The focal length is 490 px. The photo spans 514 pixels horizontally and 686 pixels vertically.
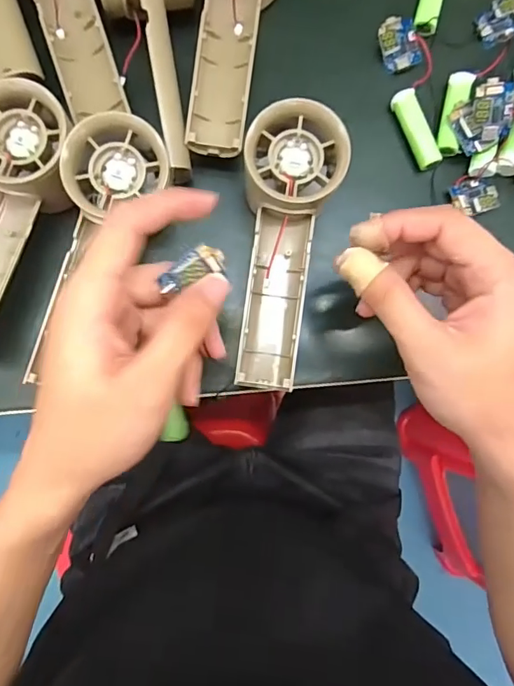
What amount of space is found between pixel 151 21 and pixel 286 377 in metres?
0.219

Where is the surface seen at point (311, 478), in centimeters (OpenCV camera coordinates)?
(5.4, 13.6, 48.7)

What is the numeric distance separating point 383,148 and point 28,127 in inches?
8.66

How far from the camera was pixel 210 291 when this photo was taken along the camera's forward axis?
217 mm

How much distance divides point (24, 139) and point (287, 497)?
1.189 ft

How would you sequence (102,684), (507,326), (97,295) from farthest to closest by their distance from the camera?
(102,684)
(507,326)
(97,295)

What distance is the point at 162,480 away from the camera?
0.467 m

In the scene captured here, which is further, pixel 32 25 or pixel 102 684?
pixel 32 25

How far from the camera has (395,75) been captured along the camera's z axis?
1.067ft

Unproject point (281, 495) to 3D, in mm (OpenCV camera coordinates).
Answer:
(23, 147, 464)

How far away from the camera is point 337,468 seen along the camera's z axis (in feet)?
1.634

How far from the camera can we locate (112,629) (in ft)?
0.950

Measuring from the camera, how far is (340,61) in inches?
13.09

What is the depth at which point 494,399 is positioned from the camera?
0.724 feet

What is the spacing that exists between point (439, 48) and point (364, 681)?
405 mm

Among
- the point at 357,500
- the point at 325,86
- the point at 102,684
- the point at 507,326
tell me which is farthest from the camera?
the point at 357,500

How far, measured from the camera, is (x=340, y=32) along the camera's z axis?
0.333 meters

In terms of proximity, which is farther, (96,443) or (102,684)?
(102,684)

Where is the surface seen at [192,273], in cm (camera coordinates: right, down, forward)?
(-2.9, -3.1, 21.8)

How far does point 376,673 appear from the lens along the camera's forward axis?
27.4 centimetres

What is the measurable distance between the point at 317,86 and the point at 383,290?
0.183m

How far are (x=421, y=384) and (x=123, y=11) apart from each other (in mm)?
275

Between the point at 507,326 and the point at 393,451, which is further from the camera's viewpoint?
the point at 393,451
